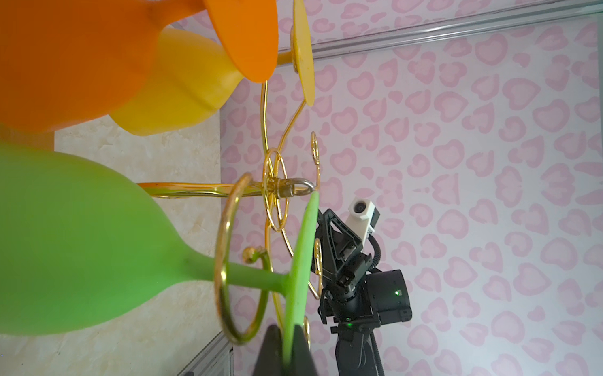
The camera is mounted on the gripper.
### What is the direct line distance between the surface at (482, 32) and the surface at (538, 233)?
47.9 centimeters

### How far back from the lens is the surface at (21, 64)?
12.7 centimeters

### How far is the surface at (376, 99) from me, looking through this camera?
76.2 centimeters

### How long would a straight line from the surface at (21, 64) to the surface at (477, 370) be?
94.9 centimeters

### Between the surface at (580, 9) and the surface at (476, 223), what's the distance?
49.7 centimeters

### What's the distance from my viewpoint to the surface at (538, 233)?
69.7 centimeters

